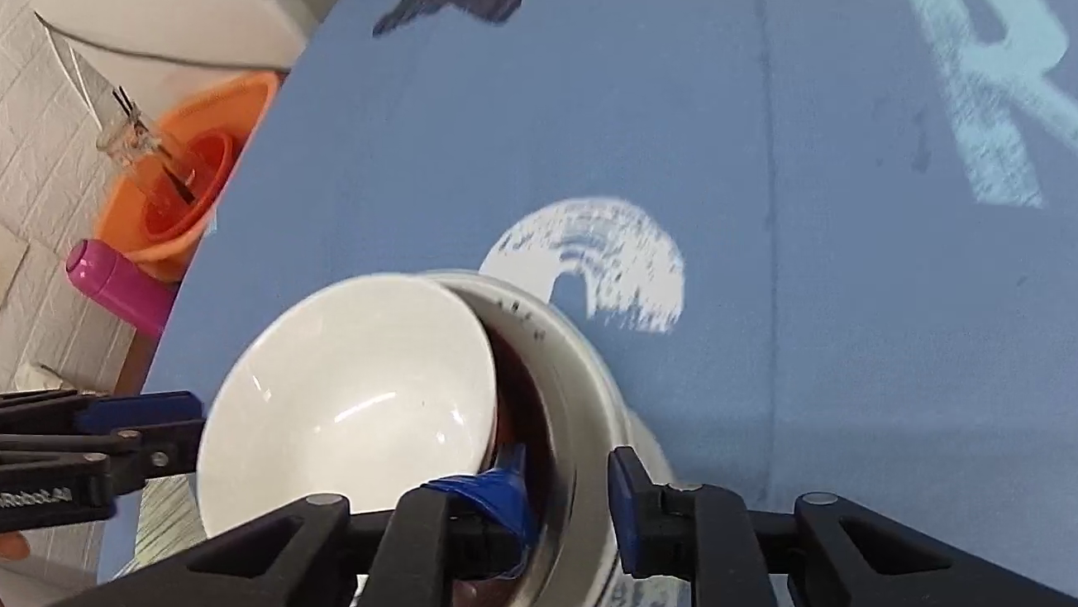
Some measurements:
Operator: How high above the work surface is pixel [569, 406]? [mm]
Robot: It's 73 mm up.
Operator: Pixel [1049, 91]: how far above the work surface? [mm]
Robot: Its height is 0 mm.
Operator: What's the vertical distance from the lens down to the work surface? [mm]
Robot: It's 225 mm up.
